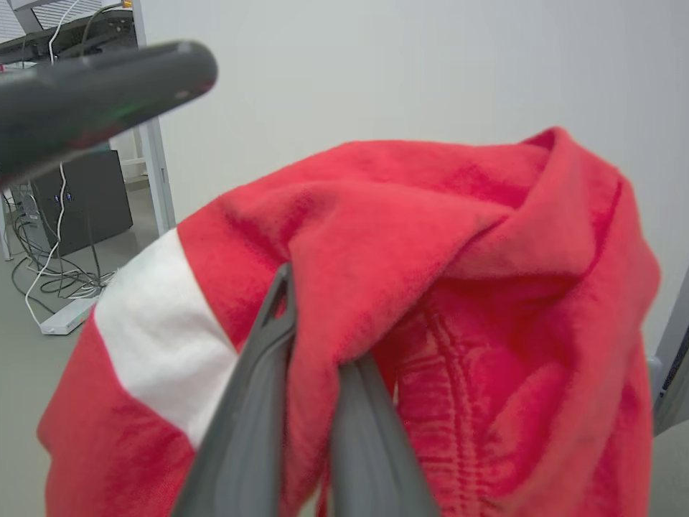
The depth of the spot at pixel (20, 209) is 149 centimetres.
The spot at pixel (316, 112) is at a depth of 62 centimetres.
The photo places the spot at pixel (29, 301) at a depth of 118 centimetres.
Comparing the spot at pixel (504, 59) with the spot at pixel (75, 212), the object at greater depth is the spot at pixel (75, 212).
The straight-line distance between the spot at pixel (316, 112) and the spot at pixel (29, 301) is 134 centimetres.
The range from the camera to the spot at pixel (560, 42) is 48 centimetres.
